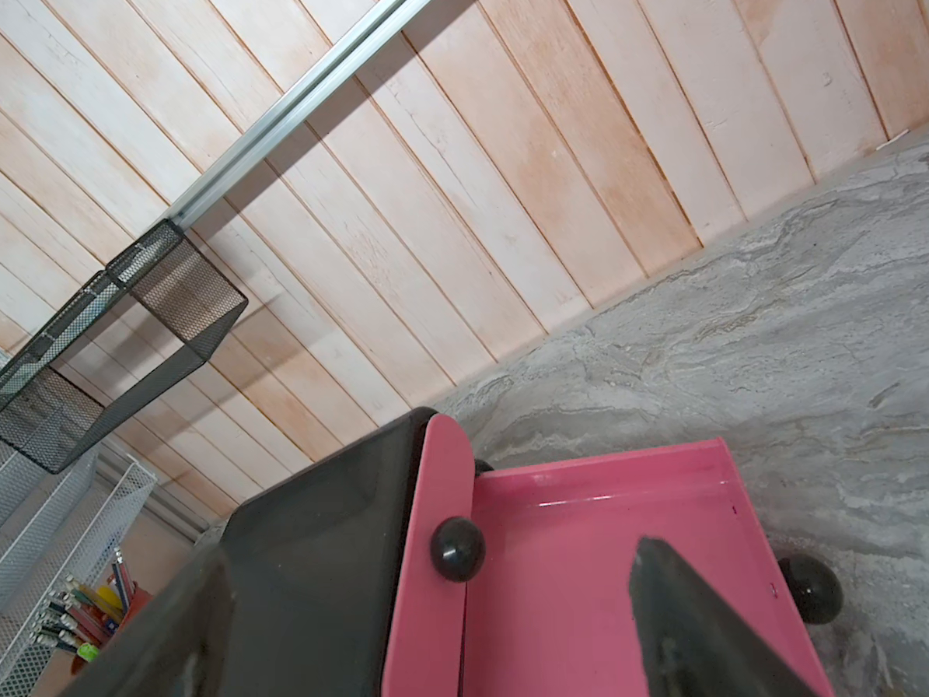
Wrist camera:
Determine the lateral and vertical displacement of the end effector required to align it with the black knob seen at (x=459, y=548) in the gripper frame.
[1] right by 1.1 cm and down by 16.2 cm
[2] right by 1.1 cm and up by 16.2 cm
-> 1
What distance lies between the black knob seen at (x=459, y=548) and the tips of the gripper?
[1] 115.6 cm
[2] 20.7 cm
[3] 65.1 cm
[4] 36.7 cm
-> 2
